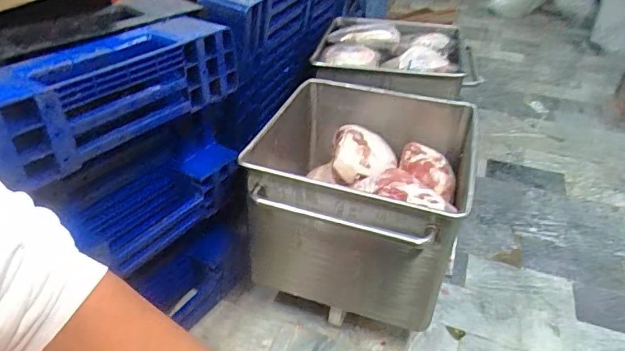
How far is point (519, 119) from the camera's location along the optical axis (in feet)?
7.687

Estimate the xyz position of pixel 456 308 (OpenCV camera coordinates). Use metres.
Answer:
(0.506, 0.466, 1.573)

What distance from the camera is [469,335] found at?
4.887 ft

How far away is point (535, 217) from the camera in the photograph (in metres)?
1.858

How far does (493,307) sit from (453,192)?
498 mm

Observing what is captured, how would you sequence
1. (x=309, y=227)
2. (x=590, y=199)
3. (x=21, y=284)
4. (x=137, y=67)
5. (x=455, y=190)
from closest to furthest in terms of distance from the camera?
(x=21, y=284) → (x=137, y=67) → (x=309, y=227) → (x=455, y=190) → (x=590, y=199)

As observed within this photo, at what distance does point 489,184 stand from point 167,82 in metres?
1.521

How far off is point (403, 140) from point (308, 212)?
559mm

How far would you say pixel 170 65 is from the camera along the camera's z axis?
109.1 cm

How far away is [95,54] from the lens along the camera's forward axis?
1022 mm

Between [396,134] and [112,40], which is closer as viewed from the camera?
[112,40]

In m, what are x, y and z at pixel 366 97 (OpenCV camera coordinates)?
(0.187, -0.270, 1.562)

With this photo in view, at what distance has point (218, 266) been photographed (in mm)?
1613

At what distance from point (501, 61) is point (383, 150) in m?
1.527

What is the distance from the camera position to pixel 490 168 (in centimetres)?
219.1

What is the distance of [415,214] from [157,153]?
72.8 cm

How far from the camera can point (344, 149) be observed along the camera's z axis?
4.918 ft

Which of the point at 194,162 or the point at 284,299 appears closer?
the point at 194,162

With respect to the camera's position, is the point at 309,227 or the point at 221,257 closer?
the point at 309,227

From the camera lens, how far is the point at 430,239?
1.096 metres

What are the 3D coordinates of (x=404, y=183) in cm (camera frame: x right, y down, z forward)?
(27.4, 2.3, 132.9)

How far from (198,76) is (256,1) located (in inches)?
14.62

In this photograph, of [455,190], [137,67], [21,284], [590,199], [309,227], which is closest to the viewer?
[21,284]
